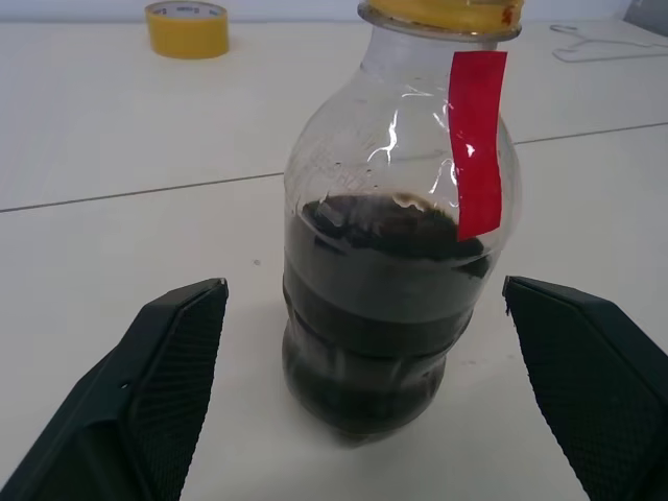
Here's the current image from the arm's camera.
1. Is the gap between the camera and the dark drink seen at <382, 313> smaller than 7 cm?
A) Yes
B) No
B
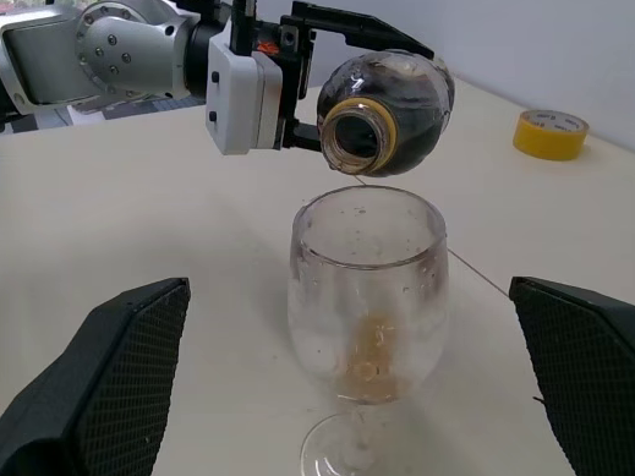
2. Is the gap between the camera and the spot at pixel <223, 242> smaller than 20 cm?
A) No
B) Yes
A
